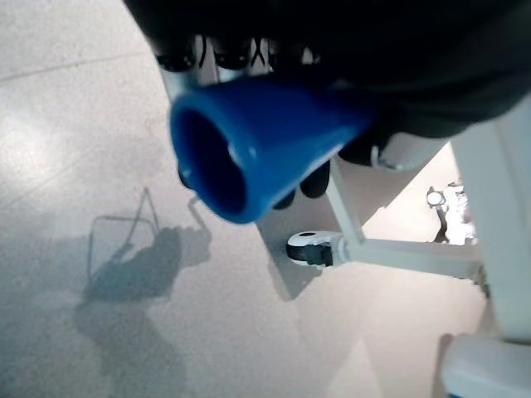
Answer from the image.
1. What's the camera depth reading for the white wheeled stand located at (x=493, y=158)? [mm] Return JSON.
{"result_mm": 229}
